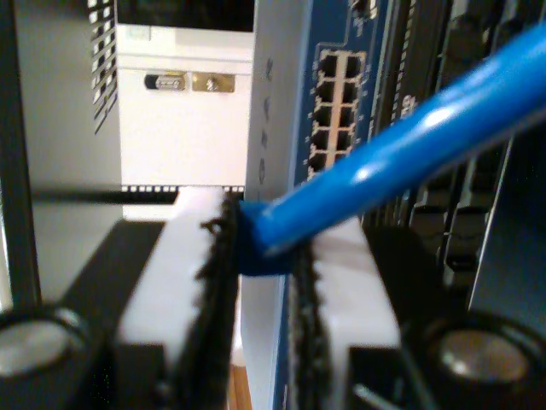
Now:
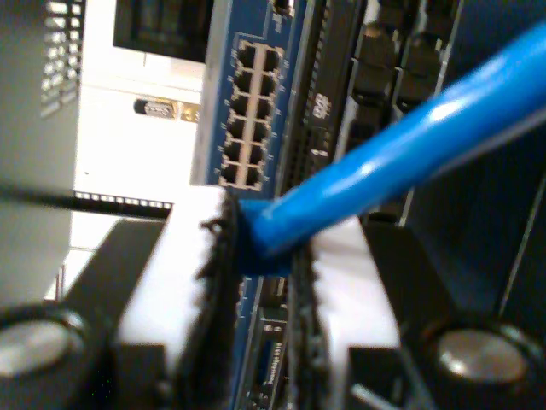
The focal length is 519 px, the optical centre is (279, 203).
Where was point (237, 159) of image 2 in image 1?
[323, 170]
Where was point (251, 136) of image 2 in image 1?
[335, 145]
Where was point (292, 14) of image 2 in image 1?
[373, 17]
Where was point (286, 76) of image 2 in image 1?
[368, 80]
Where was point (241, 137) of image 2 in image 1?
[325, 147]
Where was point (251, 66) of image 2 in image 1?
[332, 75]
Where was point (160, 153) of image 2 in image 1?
[176, 127]
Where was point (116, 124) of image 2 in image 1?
[129, 102]
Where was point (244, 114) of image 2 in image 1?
[327, 124]
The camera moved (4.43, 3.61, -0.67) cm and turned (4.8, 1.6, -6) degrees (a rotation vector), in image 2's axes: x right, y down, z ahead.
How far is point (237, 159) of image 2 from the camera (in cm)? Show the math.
Match in image 1: (323, 170)
Lens distortion: small
Corrected for the turn = (323, 170) rotated by (-4.8, -1.6, 6) degrees = (309, 217)
Shift in x = 309 - 237 = 72 px
Pixels from centre = 309 - 279 = 30 px
Depth = (focal length * move right - pixels from centre * move ahead) / shift = (519 * 4.43 - 30 * (-0.67)) / 72 = (2299.17 - (-20.1)) / 72 = 2319.27 / 72 = 32.2 cm
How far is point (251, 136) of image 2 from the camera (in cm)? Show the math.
Match in image 1: (335, 145)
Lens distortion: small
Corrected for the turn = (335, 145) rotated by (-4.8, -1.6, 6) degrees = (324, 194)
Shift in x = 324 - 251 = 73 px
Pixels from centre = 324 - 279 = 45 px
Depth = (focal length * move right - pixels from centre * move ahead) / shift = (519 * 4.43 - 45 * (-0.67)) / 73 = (2299.17 - (-30.15)) / 73 = 2329.32 / 73 = 31.9 cm
